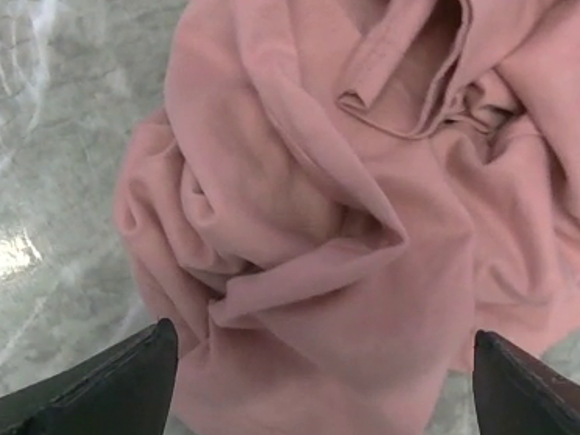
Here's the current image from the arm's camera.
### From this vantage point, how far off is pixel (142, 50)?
That's 25.0cm.

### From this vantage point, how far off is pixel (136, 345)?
That's 12.8cm.

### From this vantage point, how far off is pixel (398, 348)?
That's 20.4cm.

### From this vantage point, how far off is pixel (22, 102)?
That's 23.5cm.

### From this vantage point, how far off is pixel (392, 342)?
That's 20.3cm.

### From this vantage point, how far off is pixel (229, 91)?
That's 19.5cm.

